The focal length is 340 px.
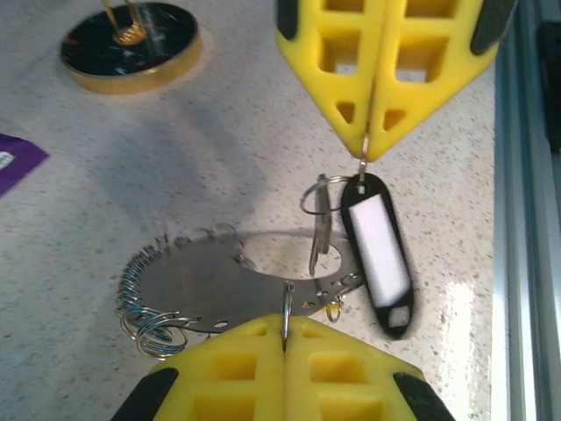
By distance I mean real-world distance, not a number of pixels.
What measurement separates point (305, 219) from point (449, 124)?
0.172m

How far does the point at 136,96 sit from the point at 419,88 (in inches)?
13.47

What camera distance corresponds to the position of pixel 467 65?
0.074m

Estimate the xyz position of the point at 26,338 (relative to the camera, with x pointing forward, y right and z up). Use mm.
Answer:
(222, -167, -85)

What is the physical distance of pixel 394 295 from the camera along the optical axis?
9.5cm

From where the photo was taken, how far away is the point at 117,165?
0.303 meters

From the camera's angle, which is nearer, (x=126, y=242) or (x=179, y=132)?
(x=126, y=242)

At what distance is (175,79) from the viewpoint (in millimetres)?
368

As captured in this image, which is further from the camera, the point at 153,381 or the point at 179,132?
the point at 179,132

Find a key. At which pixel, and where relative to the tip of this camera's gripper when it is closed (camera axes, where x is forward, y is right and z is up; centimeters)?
(379, 250), offset (0.1, 2.6, 2.3)

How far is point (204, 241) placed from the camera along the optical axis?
25.7 cm

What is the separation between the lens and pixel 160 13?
406 mm

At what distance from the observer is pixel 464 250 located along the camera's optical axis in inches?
9.68

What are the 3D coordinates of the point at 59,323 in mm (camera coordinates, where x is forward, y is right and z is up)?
(227, -149, -76)

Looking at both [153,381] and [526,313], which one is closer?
[153,381]

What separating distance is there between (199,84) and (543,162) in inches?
13.15

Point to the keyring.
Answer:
(197, 285)

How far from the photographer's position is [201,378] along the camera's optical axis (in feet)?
0.210

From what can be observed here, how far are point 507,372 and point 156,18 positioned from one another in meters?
0.473
